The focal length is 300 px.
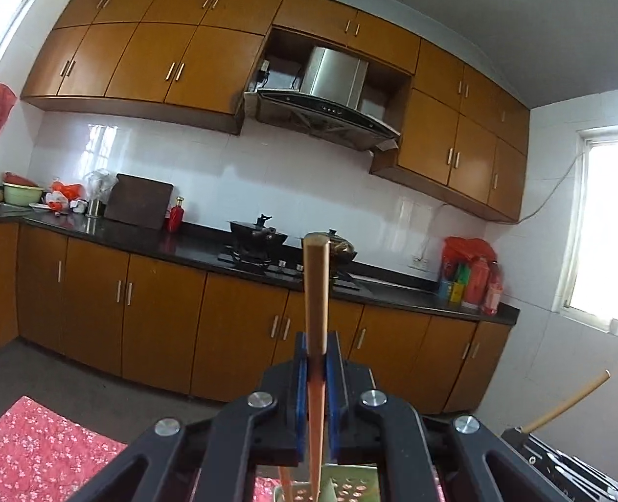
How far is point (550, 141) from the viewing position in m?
1.569

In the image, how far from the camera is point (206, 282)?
49.96 inches

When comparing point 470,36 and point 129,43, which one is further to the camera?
point 470,36

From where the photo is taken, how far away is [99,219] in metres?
1.475

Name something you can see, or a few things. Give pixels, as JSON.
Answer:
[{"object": "red floral cloth", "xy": [24, 462]}, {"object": "kitchen worktop", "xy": [200, 249]}]

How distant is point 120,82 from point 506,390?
3.048 m

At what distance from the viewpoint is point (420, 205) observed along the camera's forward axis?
2.053m

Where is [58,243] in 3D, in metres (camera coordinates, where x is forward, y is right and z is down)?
(1.092, -1.225, -0.059)

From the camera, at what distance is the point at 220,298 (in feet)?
4.233

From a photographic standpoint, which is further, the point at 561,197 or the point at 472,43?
the point at 472,43

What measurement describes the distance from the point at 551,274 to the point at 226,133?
7.422 feet

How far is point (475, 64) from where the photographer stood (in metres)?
1.639

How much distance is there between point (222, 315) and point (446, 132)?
1.650m

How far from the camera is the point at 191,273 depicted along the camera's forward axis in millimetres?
1250

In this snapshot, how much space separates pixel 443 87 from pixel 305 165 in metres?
1.058

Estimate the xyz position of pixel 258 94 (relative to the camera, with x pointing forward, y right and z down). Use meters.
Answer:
(1.341, -0.252, -0.782)

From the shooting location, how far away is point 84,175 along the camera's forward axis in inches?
62.23

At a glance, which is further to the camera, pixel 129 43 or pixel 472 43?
pixel 472 43
